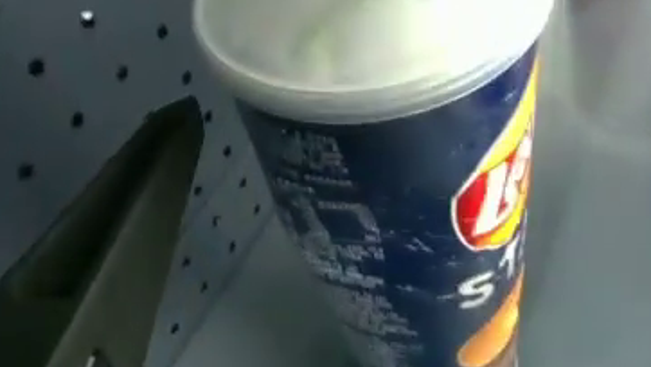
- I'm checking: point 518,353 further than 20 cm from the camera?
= yes
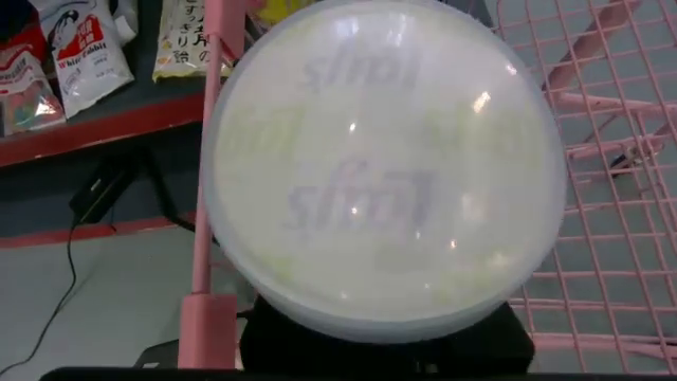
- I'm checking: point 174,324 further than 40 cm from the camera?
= yes
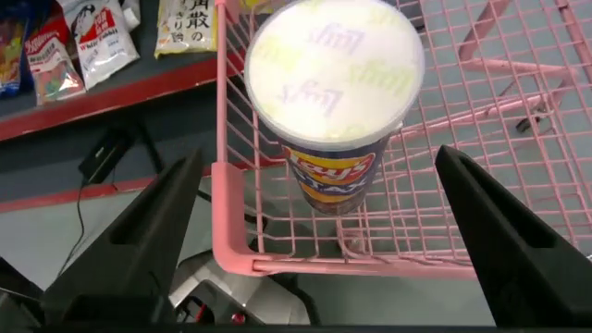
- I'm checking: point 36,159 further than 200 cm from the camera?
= no
